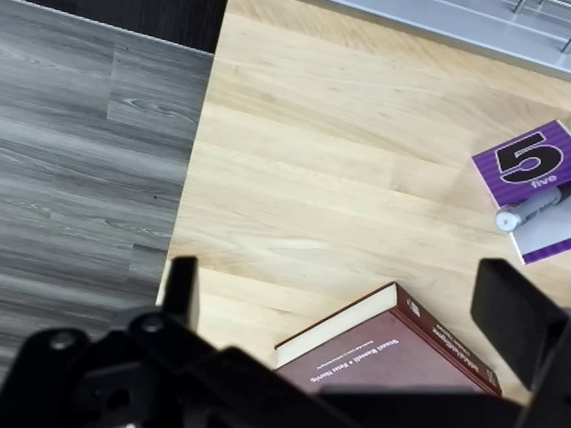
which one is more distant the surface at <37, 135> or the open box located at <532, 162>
The surface at <37, 135>
